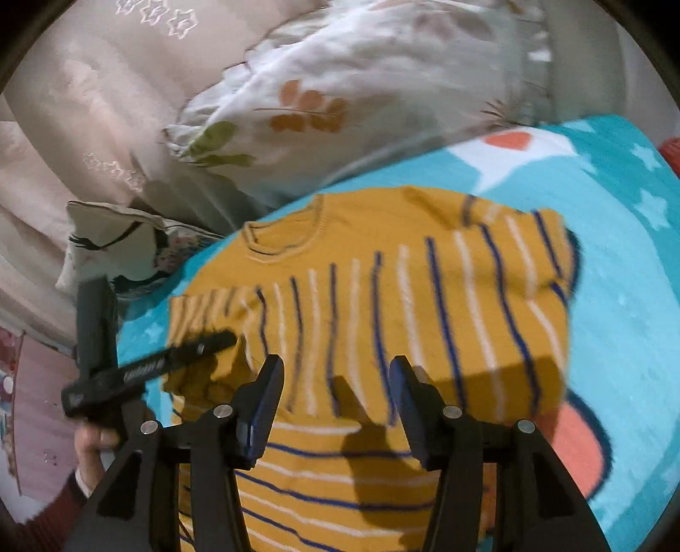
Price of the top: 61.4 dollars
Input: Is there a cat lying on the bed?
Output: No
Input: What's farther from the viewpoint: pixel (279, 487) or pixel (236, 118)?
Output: Pixel (236, 118).
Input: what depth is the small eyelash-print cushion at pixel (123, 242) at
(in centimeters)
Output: ~32.5 cm.
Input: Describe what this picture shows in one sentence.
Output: A striped, long-sleeved top lies partly folded on a bright patterned bed cover, with black grippers in front of it and pillows and a curtain behind.
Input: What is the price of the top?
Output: 61.4 dollars
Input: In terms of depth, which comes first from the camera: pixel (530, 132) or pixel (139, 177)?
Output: Pixel (530, 132).
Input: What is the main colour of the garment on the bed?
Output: Mustard yellow
